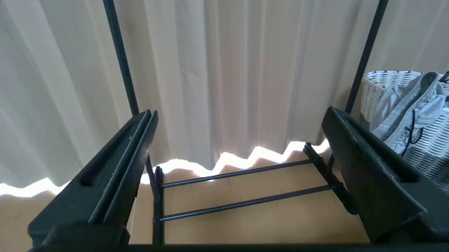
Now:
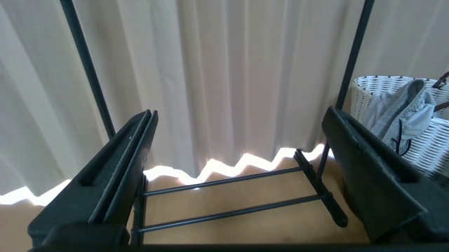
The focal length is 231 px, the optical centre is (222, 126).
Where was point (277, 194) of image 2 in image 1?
[289, 185]
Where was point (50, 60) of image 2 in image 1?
[77, 54]
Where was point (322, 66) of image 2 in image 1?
[333, 61]
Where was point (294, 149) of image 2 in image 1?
[303, 143]
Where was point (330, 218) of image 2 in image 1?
[341, 207]
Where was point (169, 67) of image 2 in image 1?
[191, 61]
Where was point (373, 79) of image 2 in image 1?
[382, 74]
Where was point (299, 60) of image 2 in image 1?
[311, 56]
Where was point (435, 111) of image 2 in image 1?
[446, 101]
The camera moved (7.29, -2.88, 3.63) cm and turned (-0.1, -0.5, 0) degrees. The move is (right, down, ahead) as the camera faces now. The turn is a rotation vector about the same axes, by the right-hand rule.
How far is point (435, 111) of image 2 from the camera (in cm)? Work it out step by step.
In image 1: (446, 101)
Lens distortion: small
Corrected for the turn = (446, 101) rotated by (0.1, 0.5, 0) degrees = (450, 100)
Parallax in x = 450 - 435 = 15 px
Pixels from centre = 450 - 222 = 228 px
Depth = (focal length * move right - pixels from centre * move ahead) / parallax = (231 * 7.29 - 228 * 3.63) / 15 = (1683.99 - 827.64) / 15 = 856.35 / 15 = 57.1 cm
